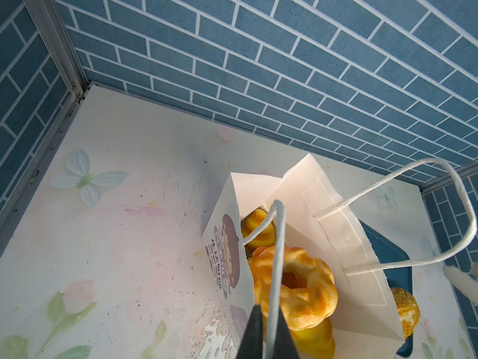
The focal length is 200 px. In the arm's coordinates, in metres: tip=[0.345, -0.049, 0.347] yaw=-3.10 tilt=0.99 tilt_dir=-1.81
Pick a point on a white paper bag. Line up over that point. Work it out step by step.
White paper bag: pixel (325, 229)
Spot straight below the gripper: (190, 308)
Offset right in the image ≈ 0.124 m
Offset up in the image ≈ 0.081 m
Image right, in the arm's axes = (cos(yaw), sin(yaw)) = (cos(-3.10), sin(-3.10)) = (-0.999, -0.042)
Image up, in the arm's axes = (-sin(yaw), cos(yaw)) = (0.042, -0.999)
Move = offset right × image right + offset up × image up = 0.124 × (-0.999, -0.042) + 0.081 × (0.042, -0.999) = (-0.120, -0.086) m
Target = tip + move = (0.345, -0.049) + (-0.120, -0.086) = (0.225, -0.135) m
Length of the move = √((-0.120)² + (-0.086)²) = 0.148 m
Already lined up (within 0.02 m)? 0.148 ≥ 0.02, so no
